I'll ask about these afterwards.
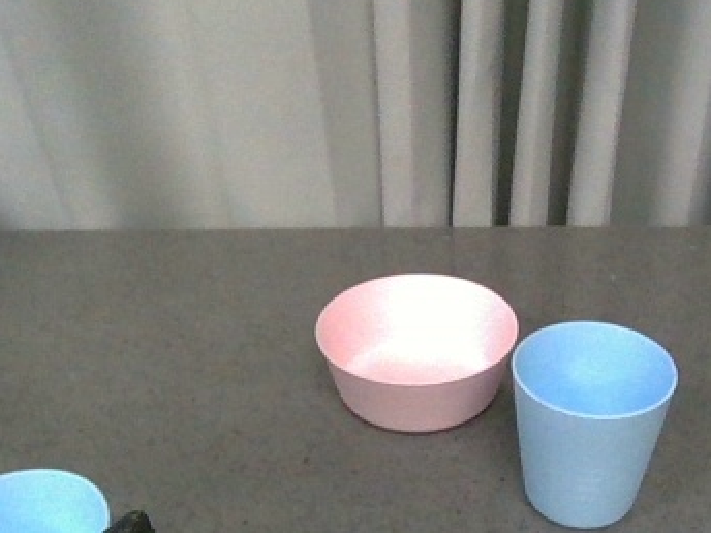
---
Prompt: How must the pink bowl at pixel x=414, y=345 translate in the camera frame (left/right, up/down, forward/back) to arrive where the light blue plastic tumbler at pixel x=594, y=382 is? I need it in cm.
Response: right by 9.5 / down by 1.9 / back by 11.2

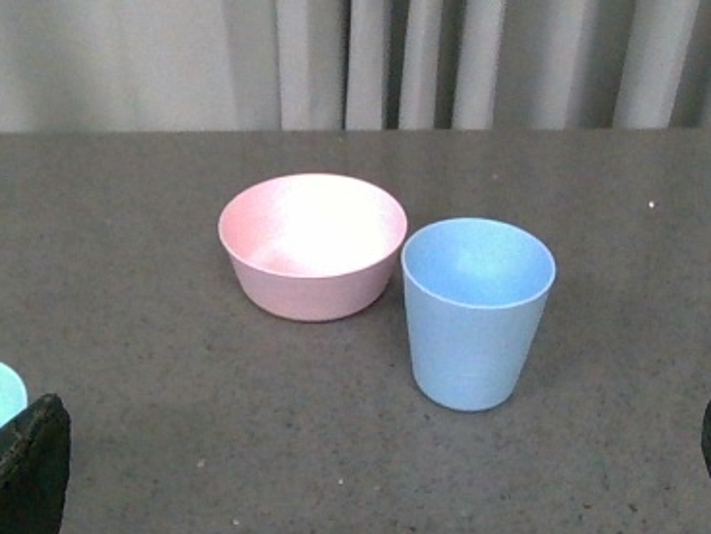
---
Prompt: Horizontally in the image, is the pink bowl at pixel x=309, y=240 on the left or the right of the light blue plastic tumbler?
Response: left

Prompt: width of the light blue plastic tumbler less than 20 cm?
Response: Yes

